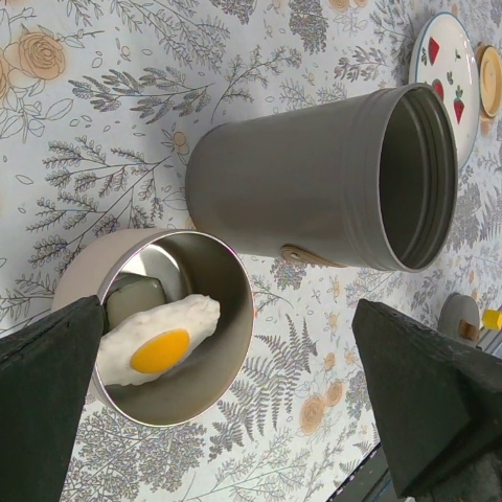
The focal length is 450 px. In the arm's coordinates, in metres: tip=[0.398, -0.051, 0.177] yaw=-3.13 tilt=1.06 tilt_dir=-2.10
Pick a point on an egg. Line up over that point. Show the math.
Egg: pixel (158, 340)
Where the gripper would land: (47, 279)
Offset right in the image ≈ 0.047 m
Offset up in the image ≈ -0.035 m
Image right, in the arm's axes = (cos(yaw), sin(yaw)) = (cos(-3.13), sin(-3.13)) = (-1.000, -0.012)
Image up, in the arm's axes = (-sin(yaw), cos(yaw)) = (0.012, -1.000)
Move = offset right × image right + offset up × image up = 0.047 × (-1.000, -0.012) + (-0.035) × (0.012, -1.000) = (-0.047, 0.034) m
Target = tip + move = (0.398, -0.051) + (-0.047, 0.034) = (0.351, -0.017) m
Distance to move = √((-0.047)² + 0.034²) = 0.058 m
Lined up before moving (within 0.02 m)? 0.058 ≥ 0.02, so no
